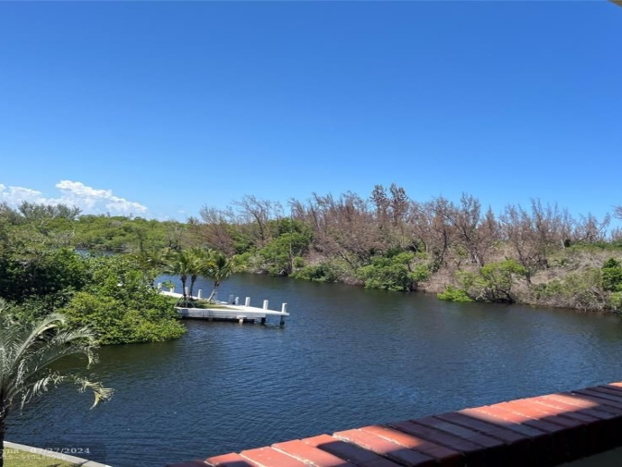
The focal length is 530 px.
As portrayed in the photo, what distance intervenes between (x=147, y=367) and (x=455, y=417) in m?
15.1

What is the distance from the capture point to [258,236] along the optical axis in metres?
53.0

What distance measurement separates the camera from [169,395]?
12992mm

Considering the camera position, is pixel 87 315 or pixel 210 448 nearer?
pixel 210 448

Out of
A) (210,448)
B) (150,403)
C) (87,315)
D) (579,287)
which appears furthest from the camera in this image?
(579,287)

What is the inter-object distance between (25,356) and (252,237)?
43335 millimetres

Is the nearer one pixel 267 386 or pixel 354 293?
pixel 267 386

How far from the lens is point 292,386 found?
45.9 ft

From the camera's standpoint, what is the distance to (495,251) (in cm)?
3796

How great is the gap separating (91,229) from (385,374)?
157ft

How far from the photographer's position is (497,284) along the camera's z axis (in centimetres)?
3224

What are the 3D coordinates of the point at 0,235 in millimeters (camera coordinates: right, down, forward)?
(-10938, 65, 19294)

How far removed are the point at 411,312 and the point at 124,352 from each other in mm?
15288

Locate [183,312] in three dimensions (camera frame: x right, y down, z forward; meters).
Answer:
(-5.44, 3.36, 23.01)

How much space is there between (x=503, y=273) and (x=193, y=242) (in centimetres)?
3047

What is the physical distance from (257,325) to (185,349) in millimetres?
4704

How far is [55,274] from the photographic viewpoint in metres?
20.4

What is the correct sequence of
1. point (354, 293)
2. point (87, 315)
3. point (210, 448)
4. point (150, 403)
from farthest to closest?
point (354, 293), point (87, 315), point (150, 403), point (210, 448)

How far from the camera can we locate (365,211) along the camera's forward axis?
51.6m

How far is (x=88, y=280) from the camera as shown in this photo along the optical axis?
68.6 feet

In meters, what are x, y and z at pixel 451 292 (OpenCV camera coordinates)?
(9.06, 3.81, 33.71)

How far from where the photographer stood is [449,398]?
44.0 ft

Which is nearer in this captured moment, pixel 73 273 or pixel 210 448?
pixel 210 448
